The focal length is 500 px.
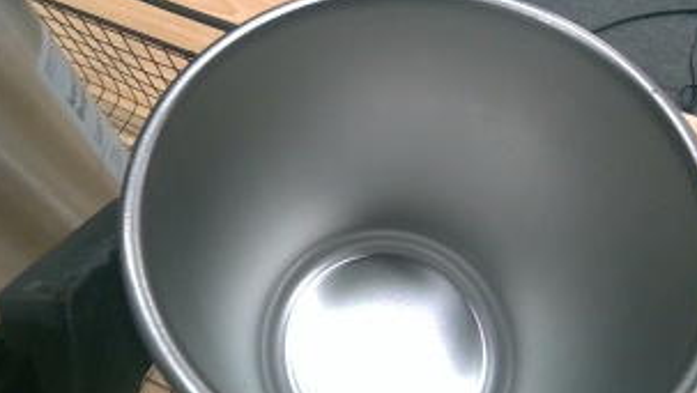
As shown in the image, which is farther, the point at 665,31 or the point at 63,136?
the point at 665,31

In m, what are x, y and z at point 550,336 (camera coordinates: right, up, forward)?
(0.038, -0.026, 0.092)

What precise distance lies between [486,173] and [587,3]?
1.459 m

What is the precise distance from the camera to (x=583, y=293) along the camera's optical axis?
0.087 m

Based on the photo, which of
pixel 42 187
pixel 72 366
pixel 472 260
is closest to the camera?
pixel 72 366

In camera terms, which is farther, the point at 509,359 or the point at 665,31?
the point at 665,31

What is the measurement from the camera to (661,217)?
74 mm

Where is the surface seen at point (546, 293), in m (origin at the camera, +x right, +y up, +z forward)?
(0.038, -0.018, 0.094)

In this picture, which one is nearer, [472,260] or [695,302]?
[695,302]

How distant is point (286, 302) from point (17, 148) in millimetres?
95

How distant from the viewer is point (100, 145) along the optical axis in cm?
17.8

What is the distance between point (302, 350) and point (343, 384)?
0.011m

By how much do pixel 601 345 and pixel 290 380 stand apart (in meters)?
0.059

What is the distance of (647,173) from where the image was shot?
7.6 cm

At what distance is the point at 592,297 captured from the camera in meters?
0.085

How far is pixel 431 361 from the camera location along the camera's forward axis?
107 mm

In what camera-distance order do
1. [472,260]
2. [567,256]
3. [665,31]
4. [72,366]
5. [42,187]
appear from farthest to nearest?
[665,31], [42,187], [472,260], [567,256], [72,366]

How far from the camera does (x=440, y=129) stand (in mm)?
97

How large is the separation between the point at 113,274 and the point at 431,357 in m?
0.067

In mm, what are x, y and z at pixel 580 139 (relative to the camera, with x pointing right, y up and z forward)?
(40, 10, 84)

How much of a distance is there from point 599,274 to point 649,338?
0.015m

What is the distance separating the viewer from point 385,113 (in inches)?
3.76

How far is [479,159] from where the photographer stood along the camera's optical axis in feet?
0.318
